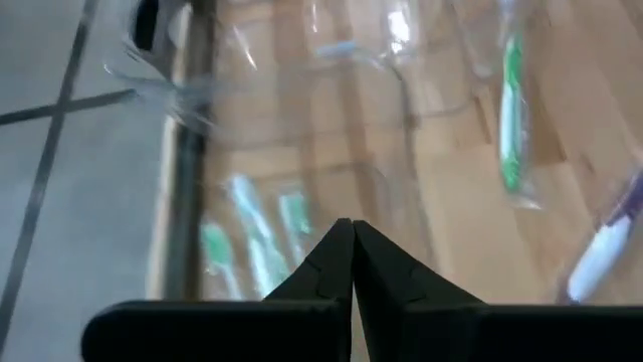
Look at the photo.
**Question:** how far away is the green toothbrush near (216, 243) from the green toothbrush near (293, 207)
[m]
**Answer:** about 0.062 m

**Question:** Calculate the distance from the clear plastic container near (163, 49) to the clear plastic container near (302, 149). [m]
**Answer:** about 0.174 m

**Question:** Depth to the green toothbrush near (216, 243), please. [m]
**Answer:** about 0.236 m

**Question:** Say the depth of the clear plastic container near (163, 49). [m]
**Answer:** about 0.309 m

